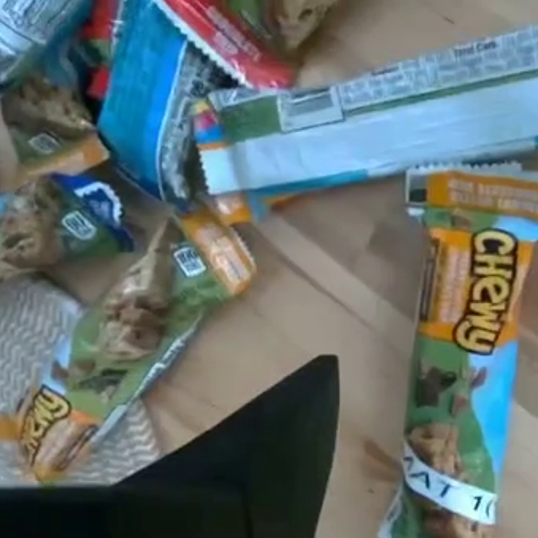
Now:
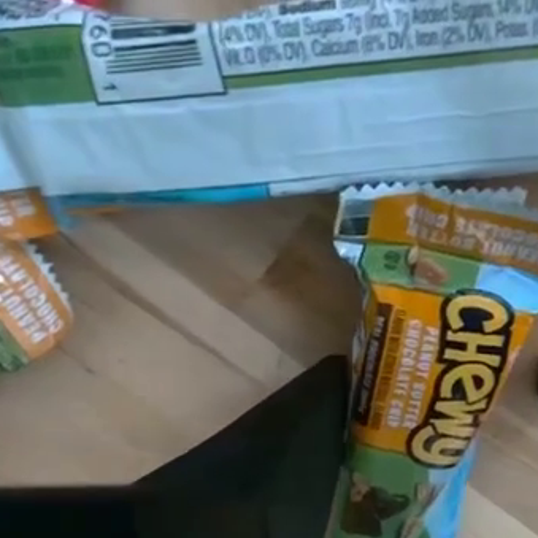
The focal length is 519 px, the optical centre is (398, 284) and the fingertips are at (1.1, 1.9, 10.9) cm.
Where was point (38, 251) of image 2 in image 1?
[239, 235]
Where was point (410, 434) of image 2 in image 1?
[454, 326]
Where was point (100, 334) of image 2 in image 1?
[268, 289]
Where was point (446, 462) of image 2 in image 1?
[481, 350]
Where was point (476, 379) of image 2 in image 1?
[496, 287]
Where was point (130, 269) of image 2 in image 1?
[288, 244]
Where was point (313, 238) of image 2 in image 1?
[396, 212]
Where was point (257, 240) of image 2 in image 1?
[363, 219]
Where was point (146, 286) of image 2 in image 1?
[297, 255]
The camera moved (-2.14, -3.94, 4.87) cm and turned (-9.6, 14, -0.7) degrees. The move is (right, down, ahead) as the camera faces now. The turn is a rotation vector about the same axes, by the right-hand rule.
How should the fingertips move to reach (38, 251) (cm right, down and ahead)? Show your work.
Same point in image 1: (239, 235)
Lens distortion: small
Corrected for the turn = (239, 235) rotated by (9.6, -14, 0.7) degrees = (78, 130)
Parallax in y = 130 - 251 = -121 px
Pixels from centre = 130 - 284 = -154 px
Depth = (focal length * move down - pixels from centre * move ahead) / parallax = (519 * (-3.94) - (-154) * 4.87) / (-121) = (-2044.86 - (-749.98)) / (-121) = -1294.88 / (-121) = 10.7 cm
Right of the camera = (x - centre x) * depth / focal length = (38 - 398) * 10.7 / 519 = -7.4 cm
Down from the camera = (y - centre y) * depth / focal length = (251 - 284) * 10.7 / 519 = -0.7 cm
From the fingertips = (right, down, depth) - fingertips = (-7.4, -0.7, 10.7) - (1.1, 1.9, 10.9) = (-8.5, -2.6, -0.2) cm
Between the fingers? no
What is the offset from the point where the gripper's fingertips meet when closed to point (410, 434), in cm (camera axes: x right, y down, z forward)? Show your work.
Same point in image 1: (454, 326)
Lens distortion: small
Corrected for the turn = (454, 326) rotated by (9.6, -14, 0.7) degrees = (326, 238)
Parallax in y = 238 - 434 = -196 px
Pixels from centre = 238 - 284 = -46 px
Depth = (focal length * move down - pixels from centre * move ahead) / parallax = (519 * (-3.94) - (-46) * 4.87) / (-196) = (-2044.86 - (-224.02)) / (-196) = -1820.84 / (-196) = 9.3 cm
Right of the camera = (x - centre x) * depth / focal length = (410 - 398) * 9.3 / 519 = 0.2 cm
Down from the camera = (y - centre y) * depth / focal length = (434 - 284) * 9.3 / 519 = 2.7 cm
From the fingertips = (right, down, depth) - fingertips = (0.2, 2.7, 9.3) - (1.1, 1.9, 10.9) = (-0.9, 0.8, -1.6) cm
Between the fingers? yes
